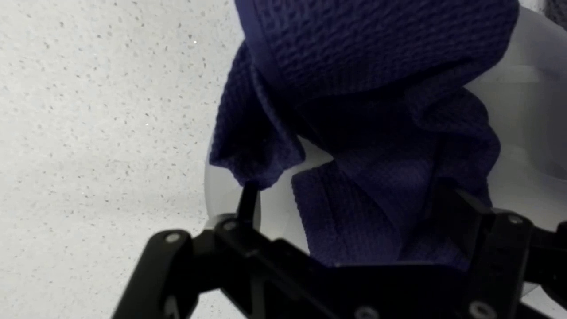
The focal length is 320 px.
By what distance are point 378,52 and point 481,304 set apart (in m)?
0.094

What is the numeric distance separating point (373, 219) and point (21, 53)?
28.2cm

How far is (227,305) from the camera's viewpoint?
0.339m

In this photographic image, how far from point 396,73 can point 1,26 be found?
277 mm

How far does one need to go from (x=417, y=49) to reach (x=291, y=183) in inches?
5.11

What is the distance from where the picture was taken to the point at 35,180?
0.289 meters

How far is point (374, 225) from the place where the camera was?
21.3cm

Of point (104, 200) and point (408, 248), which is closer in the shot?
point (408, 248)

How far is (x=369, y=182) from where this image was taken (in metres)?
0.202

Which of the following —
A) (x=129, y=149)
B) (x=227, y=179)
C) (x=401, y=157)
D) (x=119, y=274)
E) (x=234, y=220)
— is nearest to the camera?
(x=234, y=220)

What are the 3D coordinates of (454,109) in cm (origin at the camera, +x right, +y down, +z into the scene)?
(9.0, -2.7, 17.3)

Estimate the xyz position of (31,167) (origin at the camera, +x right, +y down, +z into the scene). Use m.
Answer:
(-0.221, 0.007, 0.283)

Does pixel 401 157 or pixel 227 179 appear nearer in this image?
pixel 227 179

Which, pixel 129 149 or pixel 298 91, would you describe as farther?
pixel 129 149

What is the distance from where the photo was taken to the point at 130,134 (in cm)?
26.3

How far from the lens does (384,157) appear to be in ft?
0.652

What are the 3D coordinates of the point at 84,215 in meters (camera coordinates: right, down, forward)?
(-0.186, 0.052, 0.301)

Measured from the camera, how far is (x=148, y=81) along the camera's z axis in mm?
245

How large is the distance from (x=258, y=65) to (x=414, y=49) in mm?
63

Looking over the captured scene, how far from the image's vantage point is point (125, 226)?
0.303 meters

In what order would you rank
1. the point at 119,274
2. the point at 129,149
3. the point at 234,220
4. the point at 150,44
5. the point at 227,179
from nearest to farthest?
the point at 234,220, the point at 227,179, the point at 150,44, the point at 129,149, the point at 119,274

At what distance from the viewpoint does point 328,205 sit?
22.2 cm

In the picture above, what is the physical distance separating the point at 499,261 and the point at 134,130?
0.255 metres
